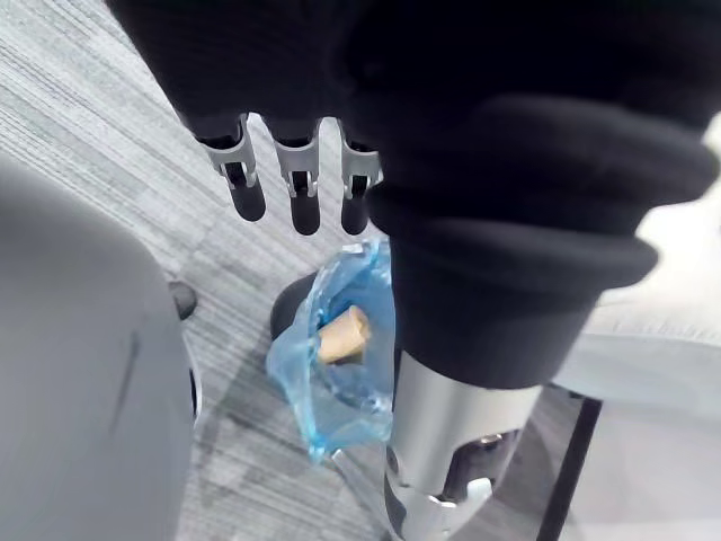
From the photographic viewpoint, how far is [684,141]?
0.045 meters

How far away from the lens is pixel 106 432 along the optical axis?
16.8cm

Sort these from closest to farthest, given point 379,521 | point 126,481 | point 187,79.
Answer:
point 187,79, point 126,481, point 379,521

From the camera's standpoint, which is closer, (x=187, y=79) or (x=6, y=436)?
(x=187, y=79)

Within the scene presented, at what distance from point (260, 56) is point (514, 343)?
0.230 ft

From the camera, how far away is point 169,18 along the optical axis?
5.6 cm

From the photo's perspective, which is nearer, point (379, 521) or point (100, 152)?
point (100, 152)

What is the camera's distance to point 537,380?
7.3cm

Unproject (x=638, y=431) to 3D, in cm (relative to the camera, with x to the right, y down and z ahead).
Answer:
(71.3, 39.7, 89.9)

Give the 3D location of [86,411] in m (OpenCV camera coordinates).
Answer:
(-0.133, 0.061, 0.160)

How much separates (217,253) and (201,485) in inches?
14.77

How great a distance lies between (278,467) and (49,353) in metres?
0.543

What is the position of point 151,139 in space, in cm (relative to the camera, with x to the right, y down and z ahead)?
(-33.9, -22.1, 53.3)

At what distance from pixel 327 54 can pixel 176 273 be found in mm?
570

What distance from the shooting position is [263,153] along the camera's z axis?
61.3 centimetres

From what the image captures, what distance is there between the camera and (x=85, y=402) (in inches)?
6.31

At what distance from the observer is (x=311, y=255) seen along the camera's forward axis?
64.8 cm

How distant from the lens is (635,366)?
540mm

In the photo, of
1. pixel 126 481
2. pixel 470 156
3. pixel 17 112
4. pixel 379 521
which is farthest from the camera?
pixel 379 521

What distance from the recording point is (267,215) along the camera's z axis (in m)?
0.612

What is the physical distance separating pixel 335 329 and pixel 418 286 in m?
0.524

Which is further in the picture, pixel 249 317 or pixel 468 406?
pixel 249 317

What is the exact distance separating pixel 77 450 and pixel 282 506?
559 mm
